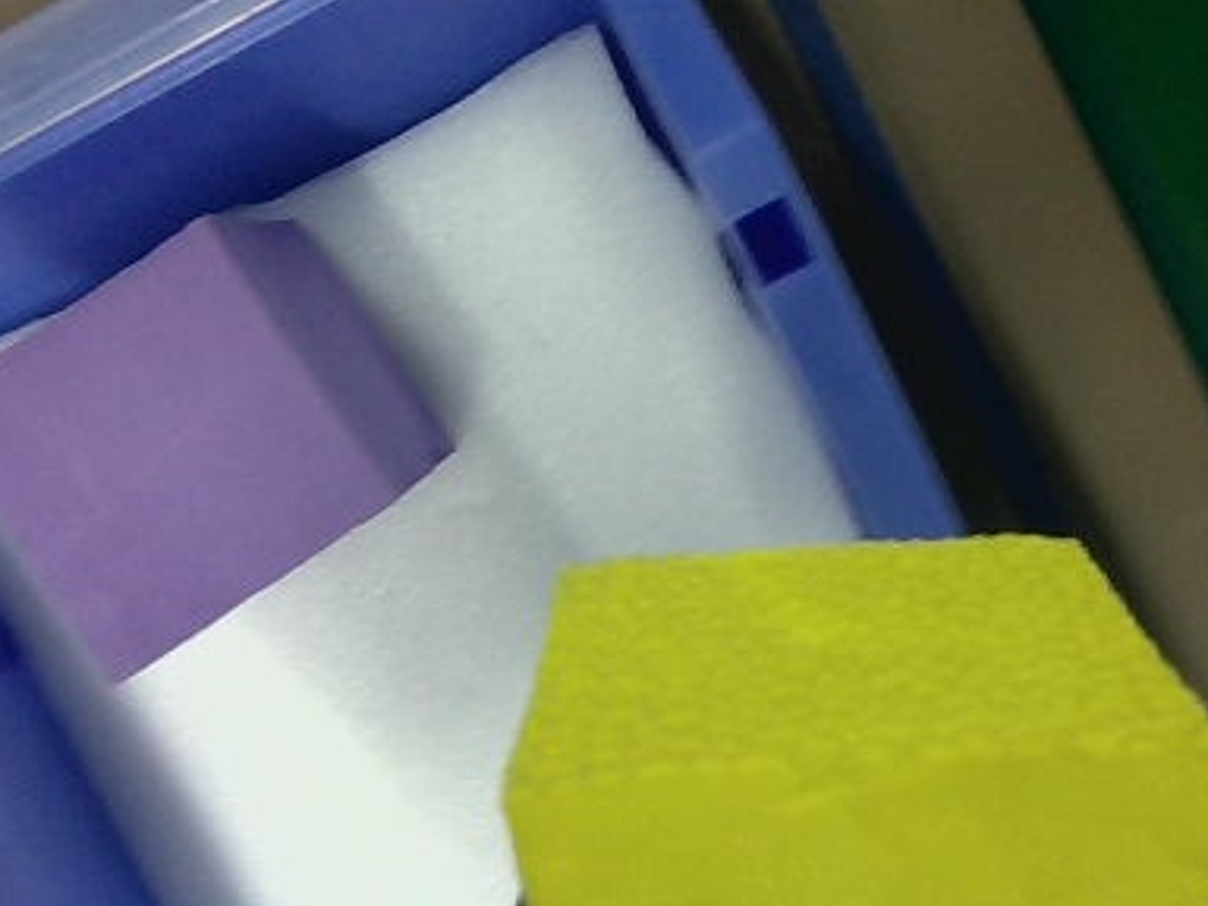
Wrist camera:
**Question:** If the yellow block at <872, 813> and the purple block at <187, 429> traded places in a tray, with the purple block at <187, 429> moving to where the yellow block at <872, 813> is, which way in the image would the purple block at <187, 429> move, right or left?
**Answer:** Right

**Question:** Before grasping, the arm should get the purple block at <187, 429> into the image centre. Should the camera yaw left or right?
**Answer:** Left

